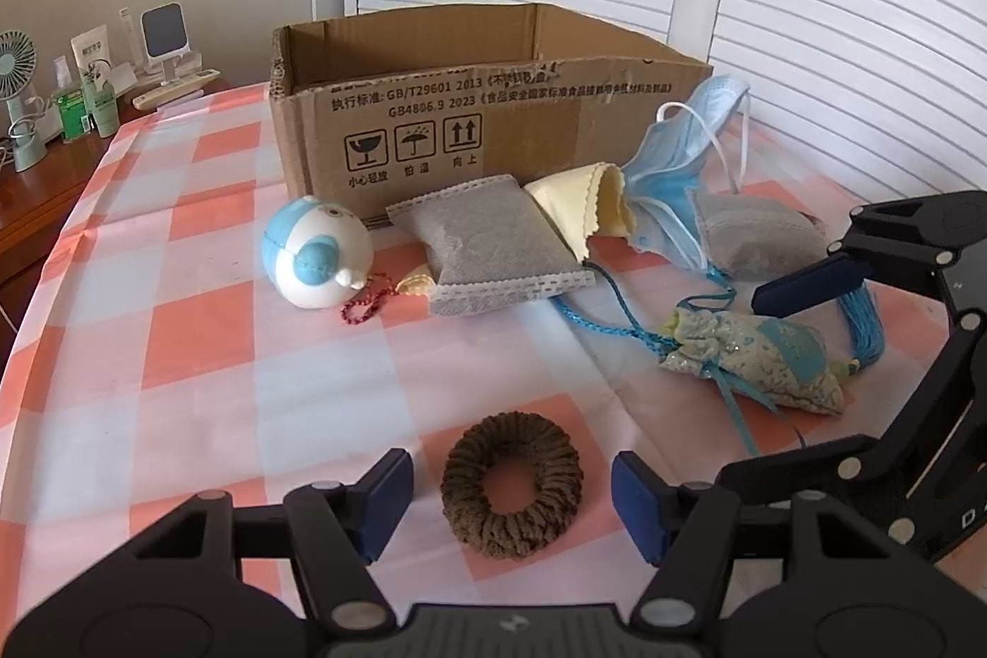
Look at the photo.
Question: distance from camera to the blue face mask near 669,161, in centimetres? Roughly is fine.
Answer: Approximately 26 centimetres.

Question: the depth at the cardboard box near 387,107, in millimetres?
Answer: 220 millimetres from the camera.

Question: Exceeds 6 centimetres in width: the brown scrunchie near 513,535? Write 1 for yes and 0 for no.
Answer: 0

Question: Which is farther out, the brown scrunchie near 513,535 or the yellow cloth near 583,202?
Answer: The yellow cloth, it's more distant.

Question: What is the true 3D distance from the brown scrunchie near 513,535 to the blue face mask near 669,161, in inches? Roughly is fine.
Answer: My estimate is 8 inches.

